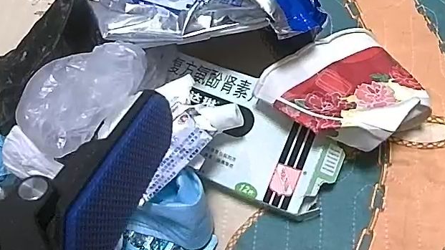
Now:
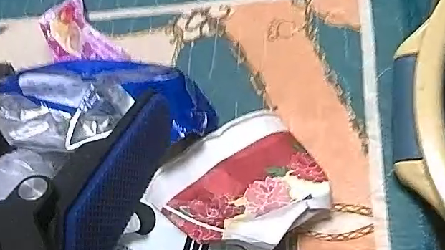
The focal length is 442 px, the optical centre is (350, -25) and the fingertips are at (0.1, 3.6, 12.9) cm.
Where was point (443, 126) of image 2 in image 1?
out of view
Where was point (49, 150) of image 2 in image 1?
[155, 43]
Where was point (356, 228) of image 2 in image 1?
[444, 137]
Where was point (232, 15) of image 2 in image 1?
out of view
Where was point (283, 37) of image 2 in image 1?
out of view
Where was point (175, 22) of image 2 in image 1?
out of view
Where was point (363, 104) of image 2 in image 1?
out of view
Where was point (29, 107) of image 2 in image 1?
[131, 3]
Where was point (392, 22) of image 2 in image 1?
out of view
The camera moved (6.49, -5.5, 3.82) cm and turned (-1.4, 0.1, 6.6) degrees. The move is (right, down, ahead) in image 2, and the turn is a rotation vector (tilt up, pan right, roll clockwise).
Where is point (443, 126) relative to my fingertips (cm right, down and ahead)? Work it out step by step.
Match in image 1: out of view, so can't triangulate
Depth ≈ 22.2 cm
Right of the camera ≈ 5.0 cm
Down from the camera ≈ 8.1 cm
Offset = (right, down, depth) − fingertips = (5.0, 8.1, 22.2) − (0.1, 3.6, 12.9) = (4.9, 4.5, 9.3) cm
Between the fingers? no
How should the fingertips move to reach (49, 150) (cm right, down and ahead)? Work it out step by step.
Match in image 1: (155, 43)
Lens distortion: too large to triangulate
Depth ≈ 19.5 cm
Right of the camera ≈ -17.3 cm
Down from the camera ≈ 10.0 cm
Offset = (right, down, depth) − fingertips = (-17.3, 10.0, 19.5) − (0.1, 3.6, 12.9) = (-17.4, 6.4, 6.6) cm
Between the fingers? no
